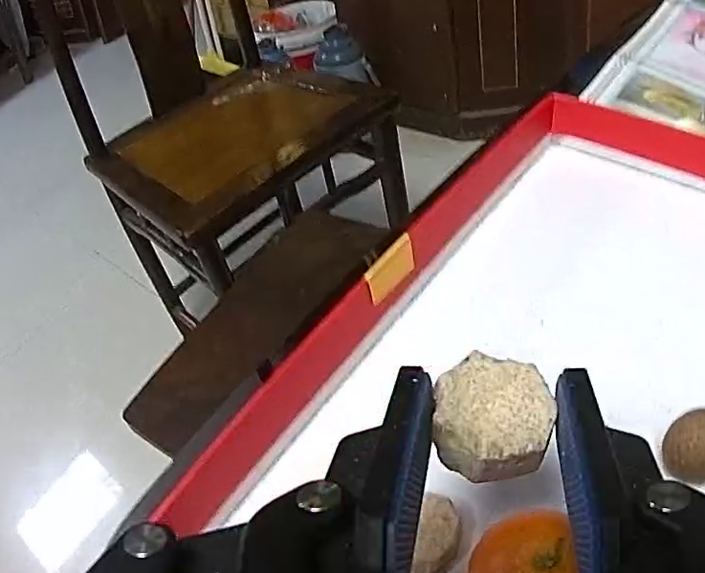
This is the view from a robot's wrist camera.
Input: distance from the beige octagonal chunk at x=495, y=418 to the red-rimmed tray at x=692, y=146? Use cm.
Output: 17.2 centimeters
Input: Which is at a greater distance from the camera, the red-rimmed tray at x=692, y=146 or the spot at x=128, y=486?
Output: the spot at x=128, y=486
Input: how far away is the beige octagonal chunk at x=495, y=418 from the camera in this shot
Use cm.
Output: 11.7 centimeters
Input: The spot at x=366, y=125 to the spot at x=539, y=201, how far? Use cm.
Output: 64.6 centimeters
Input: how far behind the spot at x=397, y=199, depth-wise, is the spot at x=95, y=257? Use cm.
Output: 52.1 centimeters
